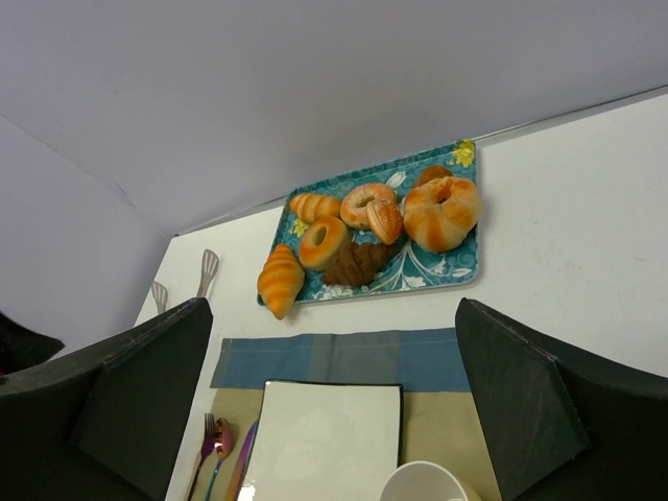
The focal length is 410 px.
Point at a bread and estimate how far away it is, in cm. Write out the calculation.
Pixel: (282, 277)
Endpoints: (268, 306), (293, 254)
Size in the image = sqrt((293 - 268)**2 + (306 - 254)**2) = 58 px
Actual size ~ 9.8 cm
Depth = focal length * actual size / size in the image = 410 * 9.8 / 58 = 69.3 cm
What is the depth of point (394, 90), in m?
0.63
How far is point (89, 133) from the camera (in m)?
0.81
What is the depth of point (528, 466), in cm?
9.2
